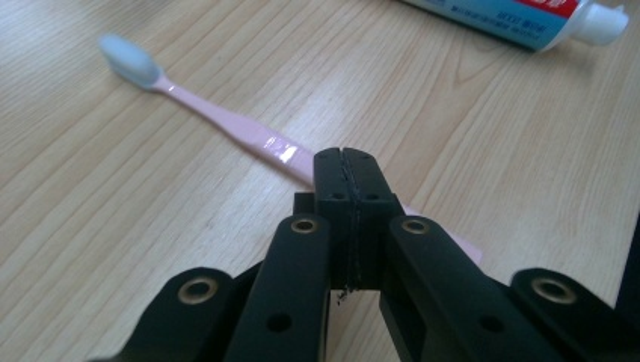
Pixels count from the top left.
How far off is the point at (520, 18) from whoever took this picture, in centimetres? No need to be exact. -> 16 centimetres.
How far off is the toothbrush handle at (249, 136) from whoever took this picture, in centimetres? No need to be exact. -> 15 centimetres.
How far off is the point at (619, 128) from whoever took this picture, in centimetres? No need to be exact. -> 17 centimetres.
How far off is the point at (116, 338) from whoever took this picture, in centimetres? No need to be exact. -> 11 centimetres.
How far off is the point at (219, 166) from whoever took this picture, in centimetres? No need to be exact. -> 14 centimetres.
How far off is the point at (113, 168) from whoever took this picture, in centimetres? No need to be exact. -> 14 centimetres.
